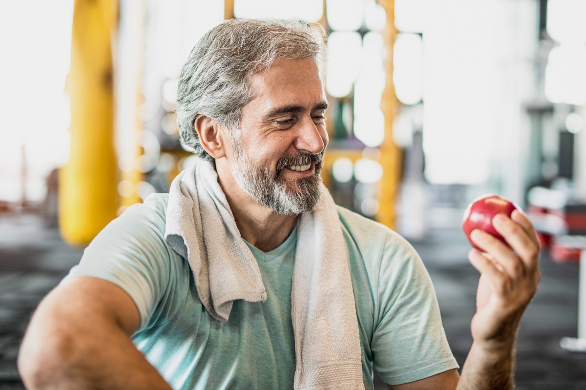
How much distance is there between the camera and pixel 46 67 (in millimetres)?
9047

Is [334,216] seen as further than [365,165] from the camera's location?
No

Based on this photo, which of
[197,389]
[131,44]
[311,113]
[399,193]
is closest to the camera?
[197,389]

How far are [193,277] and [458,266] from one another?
5434 millimetres

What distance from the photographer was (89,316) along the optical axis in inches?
32.7

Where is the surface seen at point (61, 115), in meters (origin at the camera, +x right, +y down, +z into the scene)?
(-4.08, -1.40, 9.07)

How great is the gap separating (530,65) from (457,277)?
581 centimetres

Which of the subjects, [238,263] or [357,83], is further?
[357,83]

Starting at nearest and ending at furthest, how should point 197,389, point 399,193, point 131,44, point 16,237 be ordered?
point 197,389
point 131,44
point 16,237
point 399,193

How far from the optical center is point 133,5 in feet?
18.1

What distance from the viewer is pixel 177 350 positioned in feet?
3.57

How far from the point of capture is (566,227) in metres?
6.77

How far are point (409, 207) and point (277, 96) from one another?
7146 millimetres

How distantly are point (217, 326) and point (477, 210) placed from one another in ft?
1.93

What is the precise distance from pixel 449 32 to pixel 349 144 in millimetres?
5734

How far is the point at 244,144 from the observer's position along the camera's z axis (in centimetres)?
131

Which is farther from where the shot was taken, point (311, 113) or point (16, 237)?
point (16, 237)

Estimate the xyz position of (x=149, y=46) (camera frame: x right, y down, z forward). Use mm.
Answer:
(-2293, -2374, 8203)

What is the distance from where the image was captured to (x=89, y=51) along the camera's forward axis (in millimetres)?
4977

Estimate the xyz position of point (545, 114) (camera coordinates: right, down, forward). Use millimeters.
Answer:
(4493, -1424, 9148)

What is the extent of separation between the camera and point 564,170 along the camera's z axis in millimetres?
8695

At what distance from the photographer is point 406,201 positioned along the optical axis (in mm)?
8195

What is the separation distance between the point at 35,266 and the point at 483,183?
28.7 feet
